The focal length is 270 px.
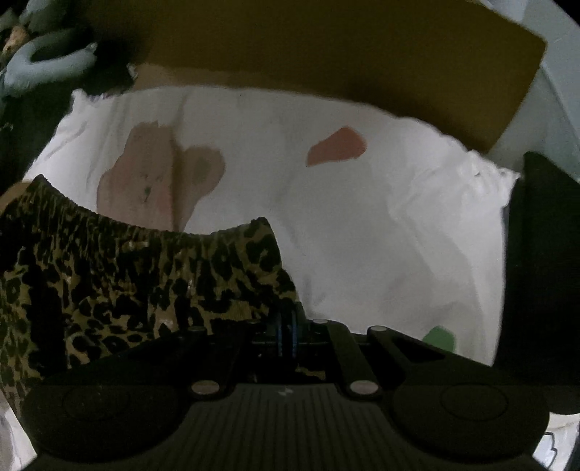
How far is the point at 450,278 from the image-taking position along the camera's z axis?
21.8 centimetres

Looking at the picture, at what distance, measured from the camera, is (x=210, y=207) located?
267 millimetres

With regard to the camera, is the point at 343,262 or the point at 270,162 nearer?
the point at 343,262

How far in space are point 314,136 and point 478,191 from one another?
0.657 feet

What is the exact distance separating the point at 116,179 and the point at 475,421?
387 millimetres

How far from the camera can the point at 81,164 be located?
0.32 m

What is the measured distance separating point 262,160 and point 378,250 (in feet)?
0.51

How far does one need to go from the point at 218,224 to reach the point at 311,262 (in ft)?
0.32

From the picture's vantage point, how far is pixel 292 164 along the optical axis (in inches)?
11.19

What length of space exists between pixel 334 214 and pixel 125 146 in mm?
303

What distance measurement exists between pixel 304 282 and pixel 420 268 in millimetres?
105

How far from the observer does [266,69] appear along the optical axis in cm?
37.5

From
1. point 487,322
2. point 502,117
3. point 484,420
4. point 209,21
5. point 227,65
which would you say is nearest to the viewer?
point 484,420

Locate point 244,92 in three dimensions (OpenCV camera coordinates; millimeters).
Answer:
(-64, -225, 355)

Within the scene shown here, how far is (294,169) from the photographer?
28.1 cm

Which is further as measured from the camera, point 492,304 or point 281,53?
point 281,53

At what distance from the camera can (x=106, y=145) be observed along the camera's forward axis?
331 mm

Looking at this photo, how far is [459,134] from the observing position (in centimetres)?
29.6

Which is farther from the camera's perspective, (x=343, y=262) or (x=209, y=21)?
(x=209, y=21)

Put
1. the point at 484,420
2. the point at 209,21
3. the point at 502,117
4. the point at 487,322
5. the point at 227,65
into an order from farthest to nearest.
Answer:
the point at 227,65
the point at 209,21
the point at 502,117
the point at 487,322
the point at 484,420

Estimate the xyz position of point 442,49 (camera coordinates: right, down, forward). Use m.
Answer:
(0.170, -0.218, 0.210)

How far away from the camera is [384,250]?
236mm

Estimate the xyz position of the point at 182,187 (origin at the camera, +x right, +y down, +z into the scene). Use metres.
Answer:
(-0.116, -0.063, 0.281)
